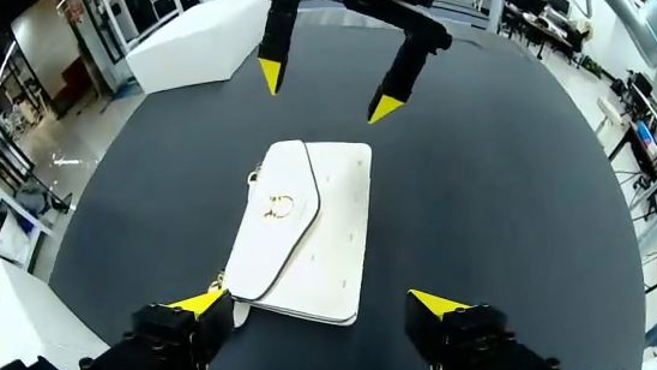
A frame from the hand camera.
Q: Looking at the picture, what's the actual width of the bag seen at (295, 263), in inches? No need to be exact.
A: 5 inches.
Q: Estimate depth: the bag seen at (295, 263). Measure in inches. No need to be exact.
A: 9 inches.
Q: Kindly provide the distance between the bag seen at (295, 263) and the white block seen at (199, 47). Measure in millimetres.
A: 527 millimetres.
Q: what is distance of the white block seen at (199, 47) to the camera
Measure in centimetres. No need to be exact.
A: 45 centimetres.
